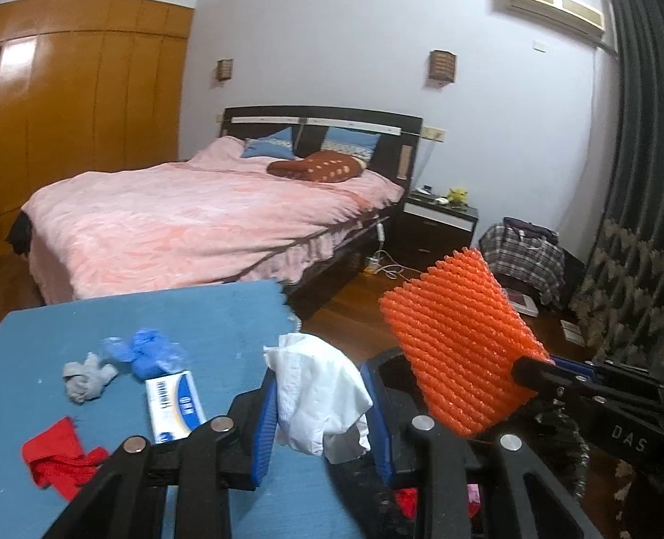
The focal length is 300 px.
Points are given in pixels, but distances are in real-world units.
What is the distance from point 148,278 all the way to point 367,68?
222.2 centimetres

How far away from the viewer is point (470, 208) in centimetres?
186.5

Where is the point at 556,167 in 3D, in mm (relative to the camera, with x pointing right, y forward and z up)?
(1599, 1575, 757)

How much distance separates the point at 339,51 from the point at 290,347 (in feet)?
8.615

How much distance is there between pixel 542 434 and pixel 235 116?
123.09 inches

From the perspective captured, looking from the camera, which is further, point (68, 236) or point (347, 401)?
point (68, 236)

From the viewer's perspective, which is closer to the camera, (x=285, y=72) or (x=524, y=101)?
(x=524, y=101)

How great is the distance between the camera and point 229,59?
240.0cm

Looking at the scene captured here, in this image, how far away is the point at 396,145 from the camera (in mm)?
2013

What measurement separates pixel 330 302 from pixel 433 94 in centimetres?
168.4

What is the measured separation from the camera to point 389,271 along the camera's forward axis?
6.203 ft

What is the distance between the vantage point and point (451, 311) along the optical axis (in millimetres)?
213

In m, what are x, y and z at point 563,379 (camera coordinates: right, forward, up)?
(0.130, 0.120, -0.058)

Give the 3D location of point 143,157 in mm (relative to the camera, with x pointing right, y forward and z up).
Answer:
(-2117, 2714, 1322)

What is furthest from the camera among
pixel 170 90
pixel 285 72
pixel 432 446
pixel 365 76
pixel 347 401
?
pixel 170 90

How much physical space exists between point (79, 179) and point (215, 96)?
194.7cm

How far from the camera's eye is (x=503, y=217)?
1.873 meters

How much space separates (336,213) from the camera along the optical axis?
1264mm

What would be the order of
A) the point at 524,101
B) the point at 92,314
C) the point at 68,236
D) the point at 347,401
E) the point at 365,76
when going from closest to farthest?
the point at 347,401
the point at 92,314
the point at 68,236
the point at 524,101
the point at 365,76

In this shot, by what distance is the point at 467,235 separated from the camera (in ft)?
5.606

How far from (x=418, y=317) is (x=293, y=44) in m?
2.827

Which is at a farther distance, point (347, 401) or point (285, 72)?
point (285, 72)

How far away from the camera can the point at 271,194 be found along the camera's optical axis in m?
1.173
